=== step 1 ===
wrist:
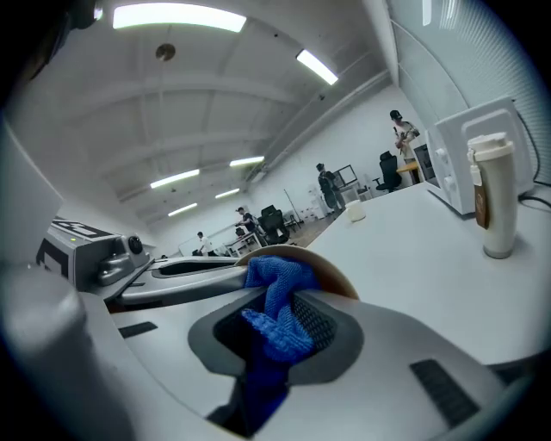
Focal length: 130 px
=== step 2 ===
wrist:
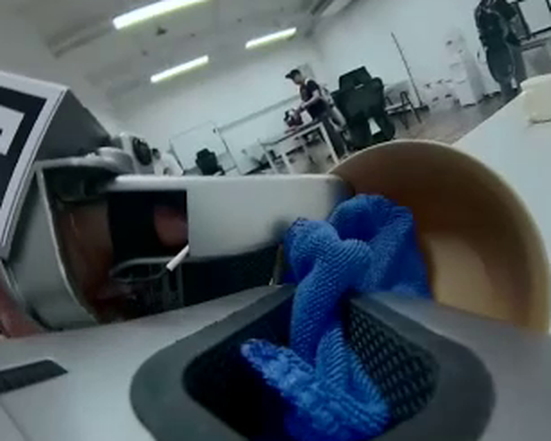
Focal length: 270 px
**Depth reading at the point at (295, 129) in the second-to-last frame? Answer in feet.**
11 ft

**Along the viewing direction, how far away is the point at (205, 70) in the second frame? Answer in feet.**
17 ft

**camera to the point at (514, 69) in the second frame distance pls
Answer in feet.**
6 ft

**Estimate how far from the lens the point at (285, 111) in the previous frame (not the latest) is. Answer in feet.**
10 ft

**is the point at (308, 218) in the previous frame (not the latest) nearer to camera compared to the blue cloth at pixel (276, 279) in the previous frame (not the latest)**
No

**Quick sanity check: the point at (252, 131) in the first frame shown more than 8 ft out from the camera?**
Yes

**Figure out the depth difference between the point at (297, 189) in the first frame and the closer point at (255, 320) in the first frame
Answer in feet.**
15 ft

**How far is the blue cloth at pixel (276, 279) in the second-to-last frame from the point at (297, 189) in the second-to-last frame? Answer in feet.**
15 ft

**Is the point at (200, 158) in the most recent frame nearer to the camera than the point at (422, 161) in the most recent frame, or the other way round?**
The point at (422, 161) in the most recent frame

